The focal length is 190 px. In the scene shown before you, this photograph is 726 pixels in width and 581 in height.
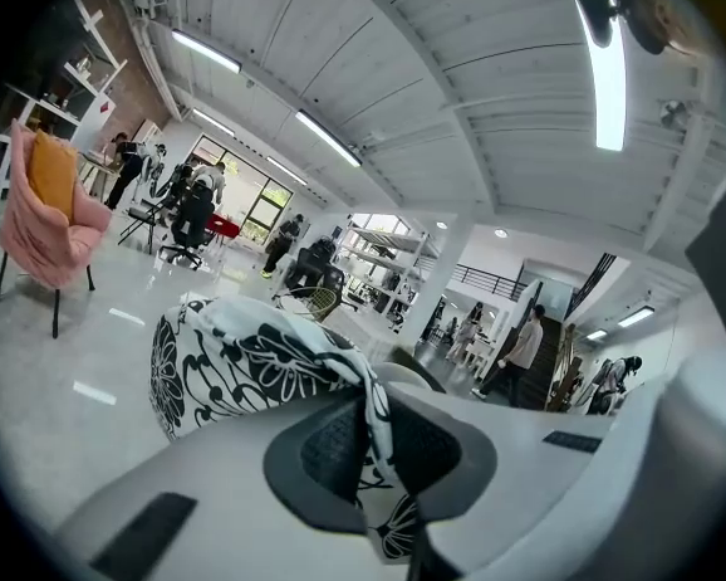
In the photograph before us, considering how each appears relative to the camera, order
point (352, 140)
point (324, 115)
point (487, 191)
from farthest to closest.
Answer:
point (352, 140), point (324, 115), point (487, 191)

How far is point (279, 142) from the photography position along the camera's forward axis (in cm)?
330.3

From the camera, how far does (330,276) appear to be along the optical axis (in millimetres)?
2307

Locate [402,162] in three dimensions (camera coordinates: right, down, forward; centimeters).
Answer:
(58.8, -194.6, 251.1)

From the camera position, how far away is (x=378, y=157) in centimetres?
266.9

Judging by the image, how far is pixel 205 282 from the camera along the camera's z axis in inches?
80.54

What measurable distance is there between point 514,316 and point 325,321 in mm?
3745

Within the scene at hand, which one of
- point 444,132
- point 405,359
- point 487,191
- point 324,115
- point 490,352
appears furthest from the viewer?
point 490,352

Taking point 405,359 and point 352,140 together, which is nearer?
point 405,359

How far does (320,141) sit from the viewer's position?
9.220 feet

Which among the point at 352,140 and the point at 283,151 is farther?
the point at 283,151

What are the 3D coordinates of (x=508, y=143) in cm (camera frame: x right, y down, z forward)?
(141.1, -143.9, 127.2)

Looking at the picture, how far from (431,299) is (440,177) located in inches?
71.26

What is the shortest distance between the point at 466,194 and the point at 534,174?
109.8 centimetres

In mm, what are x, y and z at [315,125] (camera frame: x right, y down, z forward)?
(-631, -2125, 1940)

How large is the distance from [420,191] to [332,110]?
193.7 cm

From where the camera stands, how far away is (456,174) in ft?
7.040

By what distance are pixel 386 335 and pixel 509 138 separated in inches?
86.97

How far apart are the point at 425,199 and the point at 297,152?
2.957 metres

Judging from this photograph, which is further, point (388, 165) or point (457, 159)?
point (388, 165)

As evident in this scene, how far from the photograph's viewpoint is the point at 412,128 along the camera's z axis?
178.0 centimetres

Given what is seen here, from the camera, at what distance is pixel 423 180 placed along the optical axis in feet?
8.775

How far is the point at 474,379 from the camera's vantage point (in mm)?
3364
